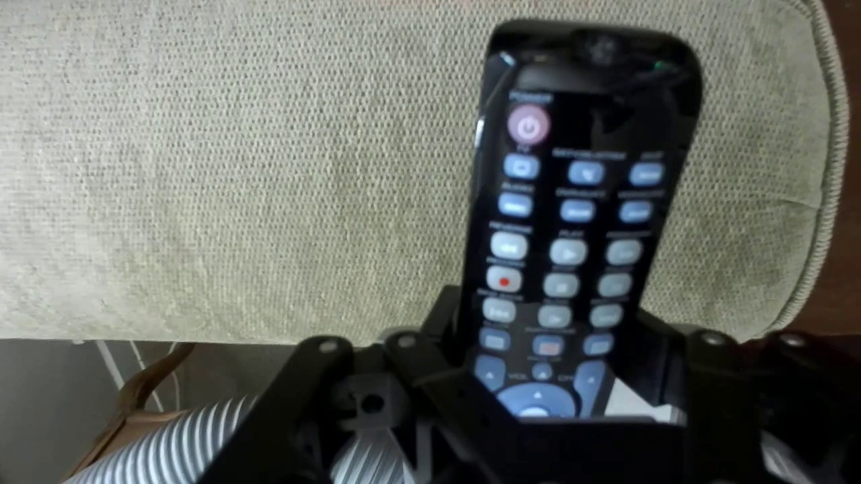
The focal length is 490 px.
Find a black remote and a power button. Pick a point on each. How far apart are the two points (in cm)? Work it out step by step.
Black remote: pixel (593, 88), depth ≈ 10.2 cm
Power button: pixel (527, 118), depth ≈ 10.7 cm
Difference across the image ≈ 1.4 cm
Depth difference = 10.7 − 10.2 = 0.5 cm
Straight-line distance = √(difference across the image² + depth difference²) = √(1.4² + 0.5²) = 1.5 cm
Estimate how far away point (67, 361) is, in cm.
110.1
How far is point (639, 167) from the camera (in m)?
0.110
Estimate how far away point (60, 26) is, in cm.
25.2
